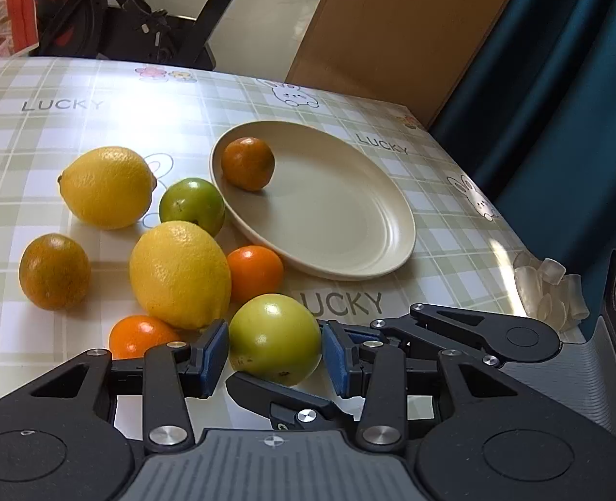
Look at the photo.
The camera sees the dull orange at 54,270 at a depth of 15.0 cm.
The green apple at 275,340 sits 14.1 cm from the camera.
In this photo, of the cream plate at 330,216 and the surface at 152,366, the one closer to the camera is the surface at 152,366.
